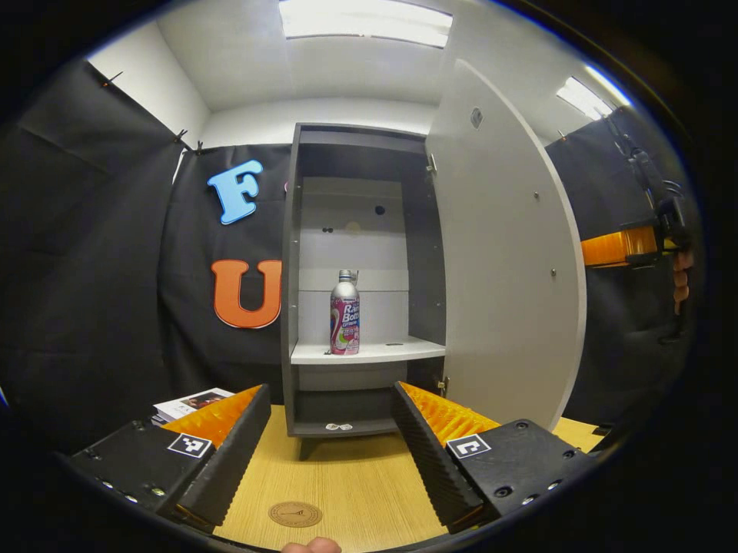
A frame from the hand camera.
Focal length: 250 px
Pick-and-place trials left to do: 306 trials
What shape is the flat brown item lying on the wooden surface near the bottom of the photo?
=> It is round, like a disc.
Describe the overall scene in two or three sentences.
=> A tall, narrow cabinet stands on a light wooden surface, with a metallic bottle with a pink label on its shelf. Large colourful letters hang on black fabric to the left, and the black and orange jaws of a gripper reach in from the bottom. Bright ceiling lights shine overhead.
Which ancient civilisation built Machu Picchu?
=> Machu Picchu was built by the Inca.
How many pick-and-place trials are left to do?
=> There are 306 trials left to do.
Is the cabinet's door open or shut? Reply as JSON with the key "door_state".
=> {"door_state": "open"}
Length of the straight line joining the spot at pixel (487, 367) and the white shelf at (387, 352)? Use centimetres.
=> About 20.3 centimeters
